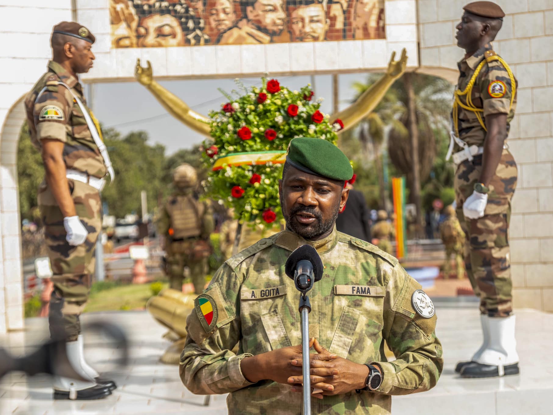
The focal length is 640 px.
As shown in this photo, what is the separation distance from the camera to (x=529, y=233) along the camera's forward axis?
7753 millimetres

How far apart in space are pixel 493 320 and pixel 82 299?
3.12 meters

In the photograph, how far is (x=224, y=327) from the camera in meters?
2.24

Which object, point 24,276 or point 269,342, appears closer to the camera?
point 269,342

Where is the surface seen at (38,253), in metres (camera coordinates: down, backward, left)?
(1.71, -23.89, 8.88)

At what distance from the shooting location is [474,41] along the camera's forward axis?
16.3 feet

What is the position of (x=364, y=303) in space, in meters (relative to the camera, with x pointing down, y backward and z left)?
(0.33, -2.21, -0.31)

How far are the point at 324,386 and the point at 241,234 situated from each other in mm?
3322

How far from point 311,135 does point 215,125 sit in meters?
0.82

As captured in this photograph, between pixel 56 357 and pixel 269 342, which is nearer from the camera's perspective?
pixel 56 357

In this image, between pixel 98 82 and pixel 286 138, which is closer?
pixel 286 138

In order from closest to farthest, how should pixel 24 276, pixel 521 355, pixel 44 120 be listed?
pixel 44 120, pixel 521 355, pixel 24 276

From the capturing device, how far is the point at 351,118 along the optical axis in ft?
19.0

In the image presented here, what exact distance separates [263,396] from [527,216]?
6411 millimetres

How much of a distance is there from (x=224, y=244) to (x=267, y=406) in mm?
10289

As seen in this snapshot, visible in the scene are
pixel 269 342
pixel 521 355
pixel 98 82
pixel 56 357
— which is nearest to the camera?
pixel 56 357

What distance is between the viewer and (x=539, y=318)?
7336 millimetres

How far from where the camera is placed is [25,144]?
30929 millimetres

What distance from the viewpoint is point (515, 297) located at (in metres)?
7.90

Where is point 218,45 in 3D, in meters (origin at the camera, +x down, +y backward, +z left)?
(-1.87, -7.35, 0.67)

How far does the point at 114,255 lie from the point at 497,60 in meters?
28.1

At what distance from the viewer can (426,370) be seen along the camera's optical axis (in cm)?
219

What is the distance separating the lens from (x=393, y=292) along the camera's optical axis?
223 cm
